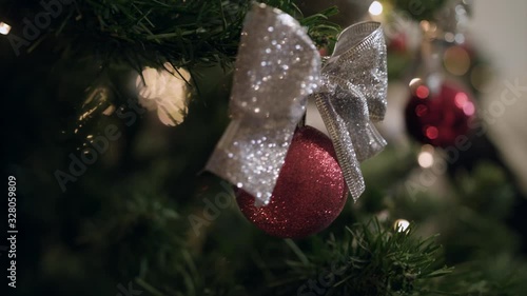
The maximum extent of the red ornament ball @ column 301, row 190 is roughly 2.2 in.
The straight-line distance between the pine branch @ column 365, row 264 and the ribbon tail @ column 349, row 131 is 3.0 in.
